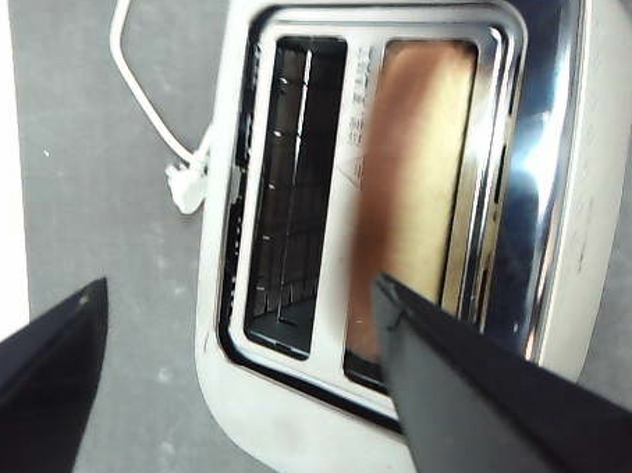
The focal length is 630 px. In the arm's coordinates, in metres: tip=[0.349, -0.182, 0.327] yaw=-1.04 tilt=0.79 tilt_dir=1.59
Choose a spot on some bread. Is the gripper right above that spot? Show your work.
Bread: pixel (412, 160)
Spot straight below the gripper: (471, 243)
Gap right in the picture ≈ -0.022 m
Gap up in the picture ≈ 0.029 m
Picture right, in the arm's axes = (cos(yaw), sin(yaw)) = (cos(-1.04), sin(-1.04)) = (0.506, -0.862)
Picture up, in the arm's axes = (-sin(yaw), cos(yaw)) = (0.862, 0.506)
Move = gap right * picture right + gap up * picture up = -0.022 * (0.506, -0.862) + 0.029 * (0.862, 0.506) = (0.014, 0.034) m
New position = tip + move = (0.349, -0.182) + (0.014, 0.034) = (0.363, -0.148) m
Distance to move = sqrt(0.014^2 + 0.034^2) = 0.037 m
Lined up (within 0.02 m)? 0.037 >= 0.02, so no
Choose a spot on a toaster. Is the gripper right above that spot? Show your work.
Toaster: pixel (266, 431)
Spot straight below the gripper: (471, 243)
Gap right in the picture ≈ -0.092 m
Gap up in the picture ≈ -0.091 m
Picture right, in the arm's axes = (cos(yaw), sin(yaw)) = (cos(-1.04), sin(-1.04)) = (0.506, -0.862)
Picture up, in the arm's axes = (-sin(yaw), cos(yaw)) = (0.862, 0.506)
Move = gap right * picture right + gap up * picture up = -0.092 * (0.506, -0.862) + (-0.091) * (0.862, 0.506) = (-0.125, 0.033) m
New position = tip + move = (0.349, -0.182) + (-0.125, 0.033) = (0.224, -0.149) m
Distance to move = sqrt((-0.125)^2 + 0.033^2) = 0.129 m
Lined up (within 0.02 m)? 0.129 >= 0.02, so no
